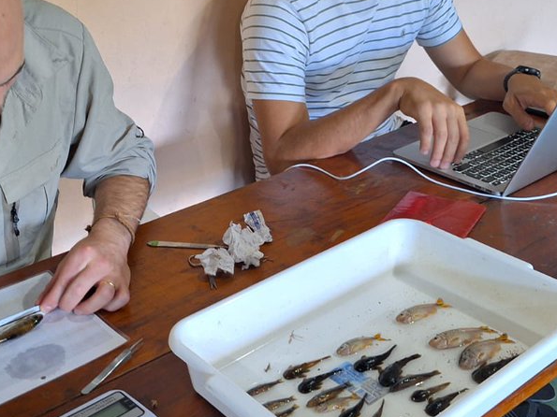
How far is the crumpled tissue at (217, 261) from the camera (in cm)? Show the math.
Endpoints: (194, 258), (233, 258)
Actual size ~ 5.9 cm
Size in the image = 233 - 194 = 39 px
Focal length ~ 710 px
Distance from the camera = focal length * actual size / size in the image = 710 * 5.9 / 39 = 107.4 cm
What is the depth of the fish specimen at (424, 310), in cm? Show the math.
Endpoints: (395, 321), (445, 303)
Actual size ~ 7.3 cm
Size in the image = sqrt((445 - 395)**2 + (321 - 303)**2) = 53 px
Distance from the camera = focal length * actual size / size in the image = 710 * 7.3 / 53 = 97.8 cm
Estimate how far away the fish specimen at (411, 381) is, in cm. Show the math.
Endpoints: (388, 388), (438, 370)
Actual size ~ 6.4 cm
Size in the image = sqrt((438 - 388)**2 + (388 - 370)**2) = 53 px
Distance from the camera = focal length * actual size / size in the image = 710 * 6.4 / 53 = 85.7 cm
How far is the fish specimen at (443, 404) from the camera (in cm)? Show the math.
Endpoints: (427, 415), (465, 388)
Actual size ~ 5.3 cm
Size in the image = sqrt((465 - 427)**2 + (415 - 388)**2) = 47 px
Distance from the camera = focal length * actual size / size in the image = 710 * 5.3 / 47 = 80.1 cm
